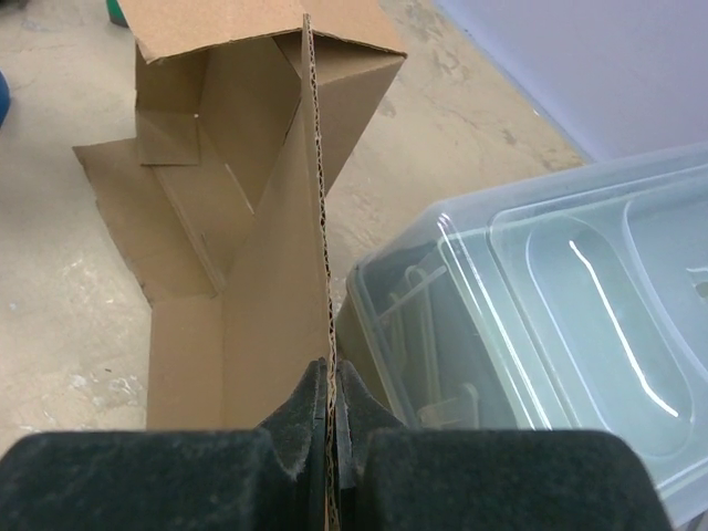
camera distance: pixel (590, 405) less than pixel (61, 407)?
Yes.

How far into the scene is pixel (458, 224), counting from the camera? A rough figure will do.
26 centimetres.

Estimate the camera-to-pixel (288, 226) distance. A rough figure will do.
20 centimetres.

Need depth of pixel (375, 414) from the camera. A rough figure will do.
10 centimetres.

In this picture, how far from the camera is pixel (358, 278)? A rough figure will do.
34 centimetres.

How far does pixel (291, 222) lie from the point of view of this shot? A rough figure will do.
20 centimetres.

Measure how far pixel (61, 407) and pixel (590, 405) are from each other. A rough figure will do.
36 centimetres.

